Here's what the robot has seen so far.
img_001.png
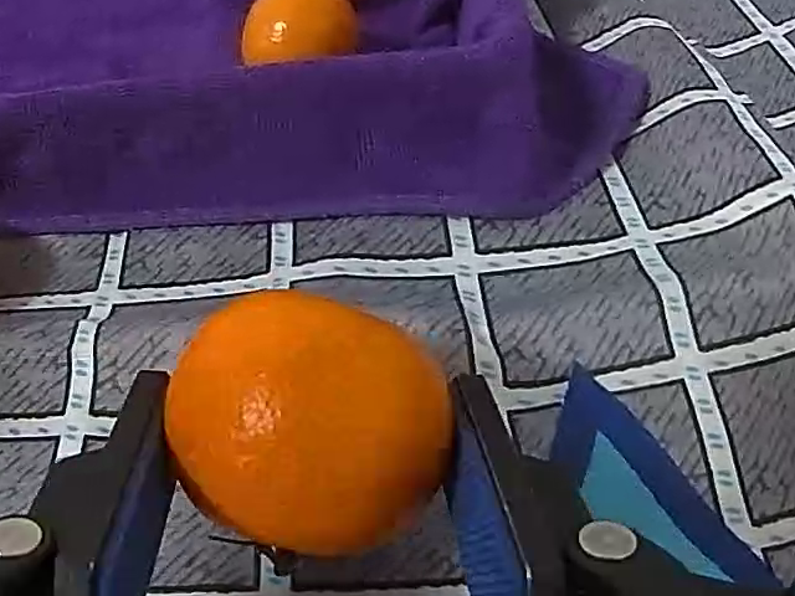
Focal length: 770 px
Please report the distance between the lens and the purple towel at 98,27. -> Roughly 25.8 centimetres.
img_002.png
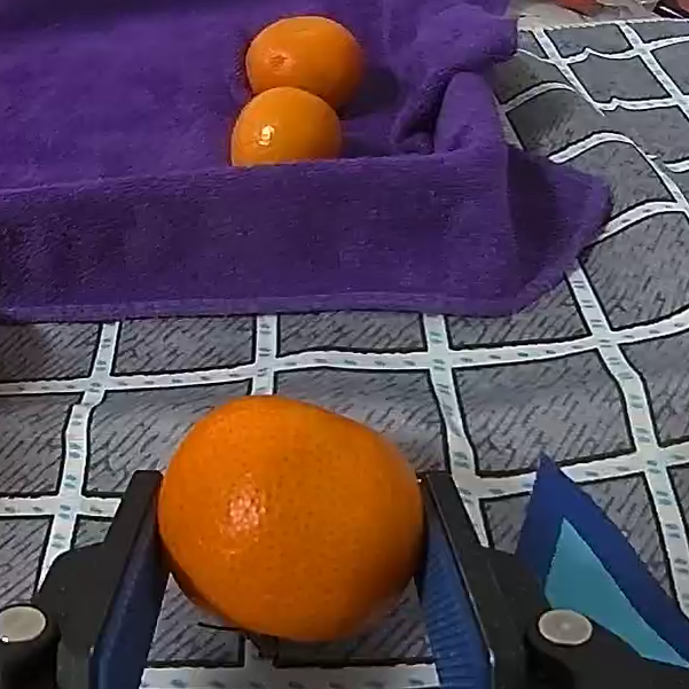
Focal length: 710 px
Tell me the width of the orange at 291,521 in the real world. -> About 4.1 centimetres, judging by the image.
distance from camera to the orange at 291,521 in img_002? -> That's 9.4 centimetres.
